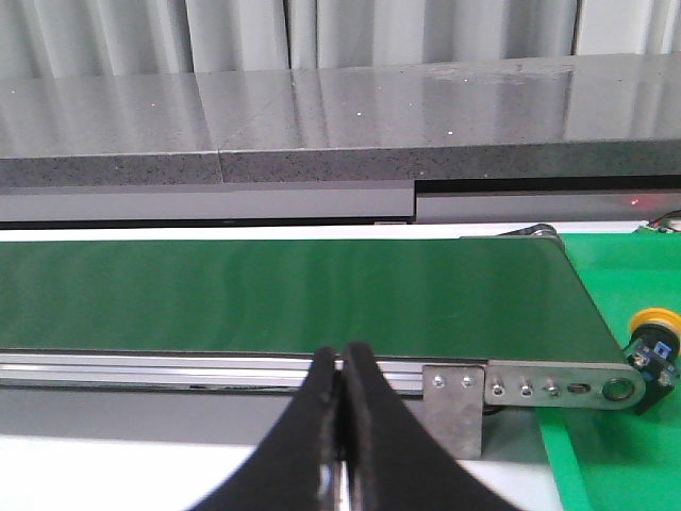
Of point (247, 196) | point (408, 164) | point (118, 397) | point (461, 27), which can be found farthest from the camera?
point (461, 27)

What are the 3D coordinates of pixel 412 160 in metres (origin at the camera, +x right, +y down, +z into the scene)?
(0.082, -0.090, 0.570)

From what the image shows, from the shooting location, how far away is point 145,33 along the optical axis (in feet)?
3.811

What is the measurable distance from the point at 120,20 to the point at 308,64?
41.3 centimetres

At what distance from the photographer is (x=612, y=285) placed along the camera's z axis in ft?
1.544

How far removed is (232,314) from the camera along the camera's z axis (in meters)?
0.344

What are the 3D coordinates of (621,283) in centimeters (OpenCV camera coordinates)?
(25.4, 3.6, 47.2)

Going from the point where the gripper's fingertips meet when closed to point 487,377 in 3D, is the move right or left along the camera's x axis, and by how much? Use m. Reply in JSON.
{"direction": "right", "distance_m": 0.079}

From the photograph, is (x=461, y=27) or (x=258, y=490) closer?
(x=258, y=490)

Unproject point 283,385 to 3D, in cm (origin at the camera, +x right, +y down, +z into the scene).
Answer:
(-3.2, 8.5, 31.3)

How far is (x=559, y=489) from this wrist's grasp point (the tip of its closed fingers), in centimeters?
20.1

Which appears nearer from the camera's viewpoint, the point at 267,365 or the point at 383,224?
the point at 267,365

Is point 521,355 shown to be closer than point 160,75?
Yes

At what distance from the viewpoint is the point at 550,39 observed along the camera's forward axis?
1.078 metres

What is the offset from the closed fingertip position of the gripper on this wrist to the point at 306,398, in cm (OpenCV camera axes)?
(-0.8, -0.5, -2.7)

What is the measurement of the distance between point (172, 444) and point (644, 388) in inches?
11.00

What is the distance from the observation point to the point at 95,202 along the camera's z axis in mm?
653

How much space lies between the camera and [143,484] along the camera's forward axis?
31.4 cm

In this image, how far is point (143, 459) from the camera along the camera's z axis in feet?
1.084

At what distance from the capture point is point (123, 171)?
2.010 ft

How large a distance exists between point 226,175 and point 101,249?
0.192m

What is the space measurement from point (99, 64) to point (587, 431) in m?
1.255

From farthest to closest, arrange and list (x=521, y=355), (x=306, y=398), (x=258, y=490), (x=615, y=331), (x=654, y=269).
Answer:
(x=654, y=269) > (x=615, y=331) > (x=521, y=355) > (x=306, y=398) > (x=258, y=490)

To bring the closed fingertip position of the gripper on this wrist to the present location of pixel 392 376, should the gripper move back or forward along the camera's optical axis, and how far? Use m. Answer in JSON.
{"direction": "forward", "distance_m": 0.183}

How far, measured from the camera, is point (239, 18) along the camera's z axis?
1112mm

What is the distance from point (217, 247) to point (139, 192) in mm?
258

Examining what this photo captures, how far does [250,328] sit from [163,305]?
7.2cm
